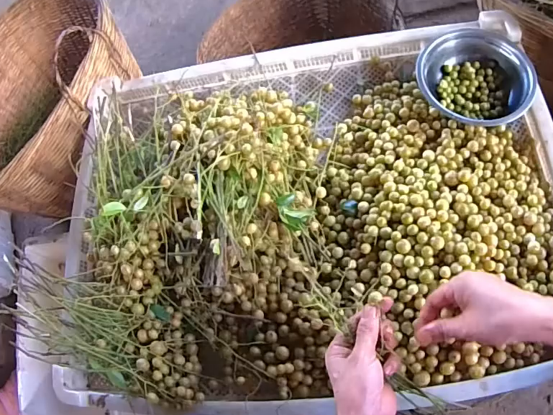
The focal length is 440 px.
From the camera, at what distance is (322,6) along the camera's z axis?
111.4cm

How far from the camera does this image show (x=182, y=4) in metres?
1.424

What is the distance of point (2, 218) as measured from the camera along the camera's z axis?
1244 mm

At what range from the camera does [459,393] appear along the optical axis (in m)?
0.471

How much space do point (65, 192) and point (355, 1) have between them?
33.19 inches

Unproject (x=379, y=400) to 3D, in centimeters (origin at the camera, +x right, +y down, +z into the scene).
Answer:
(8.6, 18.2, 37.7)

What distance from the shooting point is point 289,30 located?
116.1 cm

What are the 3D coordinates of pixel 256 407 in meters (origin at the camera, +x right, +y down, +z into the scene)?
(-0.035, 0.254, 0.523)

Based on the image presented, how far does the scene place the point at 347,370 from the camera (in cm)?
39.5

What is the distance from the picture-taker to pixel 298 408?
1.676 feet

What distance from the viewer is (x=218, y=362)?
1.949 ft

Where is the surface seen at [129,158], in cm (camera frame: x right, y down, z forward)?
(-22.8, -6.8, 65.5)

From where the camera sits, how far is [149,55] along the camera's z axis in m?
1.338
